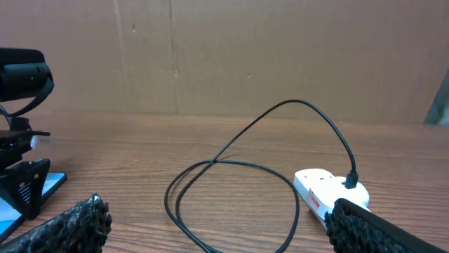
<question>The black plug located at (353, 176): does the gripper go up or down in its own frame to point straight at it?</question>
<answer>It's down in the gripper's frame.</answer>
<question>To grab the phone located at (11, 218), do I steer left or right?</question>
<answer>I'm going with left.</answer>
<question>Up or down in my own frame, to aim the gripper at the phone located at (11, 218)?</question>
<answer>Move down.</answer>
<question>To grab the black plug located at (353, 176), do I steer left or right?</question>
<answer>I'm going with right.</answer>
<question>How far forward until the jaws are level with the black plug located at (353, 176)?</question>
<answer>Around 15.7 centimetres to go.</answer>
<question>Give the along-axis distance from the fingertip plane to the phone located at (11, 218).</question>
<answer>Approx. 15.1 centimetres.</answer>
